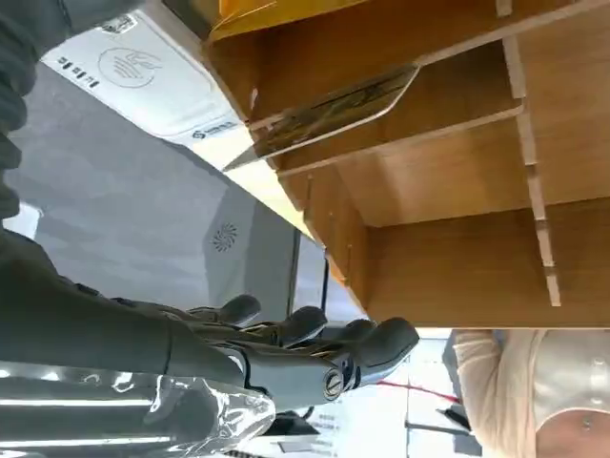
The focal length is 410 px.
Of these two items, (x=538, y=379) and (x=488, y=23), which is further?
(x=538, y=379)

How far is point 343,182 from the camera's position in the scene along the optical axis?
0.24 meters

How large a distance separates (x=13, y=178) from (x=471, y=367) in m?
2.39

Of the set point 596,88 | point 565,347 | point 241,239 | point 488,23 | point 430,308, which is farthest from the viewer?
point 241,239

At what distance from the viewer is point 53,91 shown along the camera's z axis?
4.872 feet

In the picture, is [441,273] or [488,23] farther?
[441,273]

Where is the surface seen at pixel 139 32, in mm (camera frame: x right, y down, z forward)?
(-81, -96, 198)

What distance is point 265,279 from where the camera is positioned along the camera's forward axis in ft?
4.06

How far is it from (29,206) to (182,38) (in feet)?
9.51

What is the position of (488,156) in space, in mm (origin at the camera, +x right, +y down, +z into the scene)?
(88, -35, 200)

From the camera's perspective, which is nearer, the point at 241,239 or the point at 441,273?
the point at 441,273

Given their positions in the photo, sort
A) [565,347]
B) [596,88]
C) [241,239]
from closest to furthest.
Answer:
[596,88] < [565,347] < [241,239]

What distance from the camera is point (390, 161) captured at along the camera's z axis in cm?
21.7

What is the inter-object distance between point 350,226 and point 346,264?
0.076 ft

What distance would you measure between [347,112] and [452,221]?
0.14m

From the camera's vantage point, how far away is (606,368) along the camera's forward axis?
2.503ft

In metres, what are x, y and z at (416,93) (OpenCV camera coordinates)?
(0.042, -0.051, 0.158)

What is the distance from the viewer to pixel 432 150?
0.20m

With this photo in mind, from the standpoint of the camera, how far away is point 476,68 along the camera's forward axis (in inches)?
5.85

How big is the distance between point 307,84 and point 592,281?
15.6 centimetres

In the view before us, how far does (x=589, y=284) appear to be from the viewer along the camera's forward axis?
191 millimetres

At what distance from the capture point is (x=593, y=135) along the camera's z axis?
179 mm

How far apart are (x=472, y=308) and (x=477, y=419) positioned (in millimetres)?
781
